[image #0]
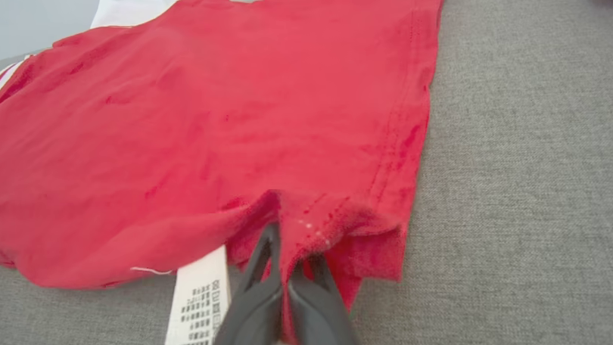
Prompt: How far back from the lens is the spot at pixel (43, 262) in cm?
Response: 19.7

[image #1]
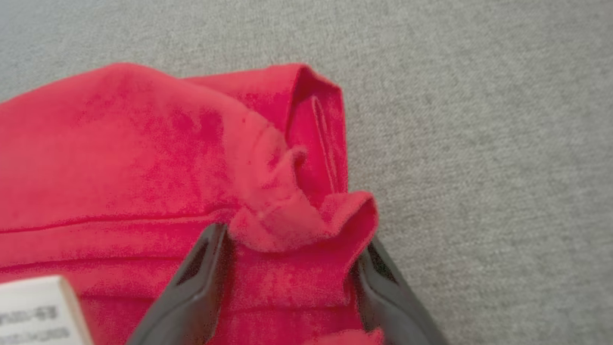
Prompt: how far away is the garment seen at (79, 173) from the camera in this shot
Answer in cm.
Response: 12.0

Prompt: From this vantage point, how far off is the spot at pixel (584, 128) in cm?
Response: 10.5

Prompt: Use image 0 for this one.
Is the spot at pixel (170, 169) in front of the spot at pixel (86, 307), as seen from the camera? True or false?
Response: false

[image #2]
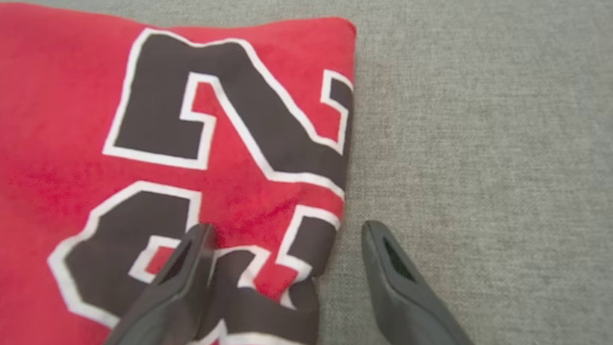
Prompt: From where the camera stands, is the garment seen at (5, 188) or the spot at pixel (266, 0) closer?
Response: garment seen at (5, 188)

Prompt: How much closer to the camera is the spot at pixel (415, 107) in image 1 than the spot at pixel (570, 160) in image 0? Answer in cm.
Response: 4.7

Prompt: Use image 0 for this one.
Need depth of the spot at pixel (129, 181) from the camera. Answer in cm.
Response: 22.6

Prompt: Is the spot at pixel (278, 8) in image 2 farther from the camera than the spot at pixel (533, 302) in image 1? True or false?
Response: true

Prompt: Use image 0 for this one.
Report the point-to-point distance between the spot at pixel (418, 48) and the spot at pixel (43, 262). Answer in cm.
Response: 25.6

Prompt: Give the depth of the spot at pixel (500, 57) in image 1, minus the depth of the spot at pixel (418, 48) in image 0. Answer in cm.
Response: -11.9

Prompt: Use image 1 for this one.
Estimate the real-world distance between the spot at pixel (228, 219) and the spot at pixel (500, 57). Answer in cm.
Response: 10.1

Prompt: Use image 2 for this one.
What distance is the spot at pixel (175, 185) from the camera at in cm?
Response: 10.9

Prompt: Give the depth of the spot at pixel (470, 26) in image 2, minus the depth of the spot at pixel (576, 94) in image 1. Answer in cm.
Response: 5.0

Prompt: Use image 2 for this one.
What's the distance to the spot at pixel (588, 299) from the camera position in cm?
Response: 9.2

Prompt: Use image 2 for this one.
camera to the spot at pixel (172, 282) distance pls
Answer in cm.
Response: 8.3

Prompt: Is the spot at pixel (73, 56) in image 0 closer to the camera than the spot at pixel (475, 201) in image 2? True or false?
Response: false

